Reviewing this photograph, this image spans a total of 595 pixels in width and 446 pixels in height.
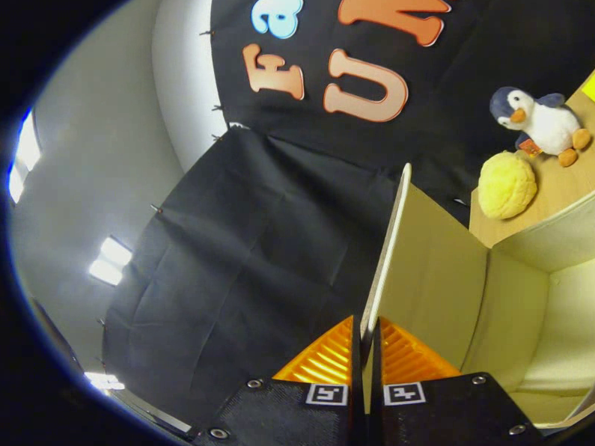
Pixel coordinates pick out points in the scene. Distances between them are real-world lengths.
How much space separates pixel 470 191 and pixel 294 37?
39.33 inches

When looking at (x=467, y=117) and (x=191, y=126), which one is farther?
(x=191, y=126)

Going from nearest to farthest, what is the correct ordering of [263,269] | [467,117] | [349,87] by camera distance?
1. [467,117]
2. [349,87]
3. [263,269]

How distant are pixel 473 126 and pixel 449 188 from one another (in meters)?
0.372

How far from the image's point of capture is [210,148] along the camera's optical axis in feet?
3.949

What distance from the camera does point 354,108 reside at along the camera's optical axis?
0.807 meters

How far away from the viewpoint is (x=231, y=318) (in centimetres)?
81.5

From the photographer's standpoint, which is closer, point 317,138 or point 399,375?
point 399,375

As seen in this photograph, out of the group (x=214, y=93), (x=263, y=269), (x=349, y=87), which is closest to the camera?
(x=349, y=87)

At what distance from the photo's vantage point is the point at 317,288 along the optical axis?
87.7 centimetres

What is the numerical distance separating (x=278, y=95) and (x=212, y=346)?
3.813 feet

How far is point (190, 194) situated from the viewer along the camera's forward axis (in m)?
1.060

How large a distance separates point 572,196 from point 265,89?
114.3 centimetres

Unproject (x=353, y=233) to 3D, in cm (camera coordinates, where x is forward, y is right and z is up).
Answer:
(98.2, 22.7, -5.1)

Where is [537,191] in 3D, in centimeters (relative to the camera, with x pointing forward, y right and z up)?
(34.6, 52.2, 8.2)

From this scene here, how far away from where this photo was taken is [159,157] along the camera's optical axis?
6.691 ft

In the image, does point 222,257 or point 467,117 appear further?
point 222,257

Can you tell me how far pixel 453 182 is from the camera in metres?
0.857

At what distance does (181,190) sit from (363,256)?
889mm

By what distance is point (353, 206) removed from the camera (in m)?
1.043

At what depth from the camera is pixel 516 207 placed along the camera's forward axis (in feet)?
1.208

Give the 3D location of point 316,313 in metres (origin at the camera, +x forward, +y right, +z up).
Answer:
(0.833, 0.051, -0.375)

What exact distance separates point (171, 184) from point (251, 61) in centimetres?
187.6
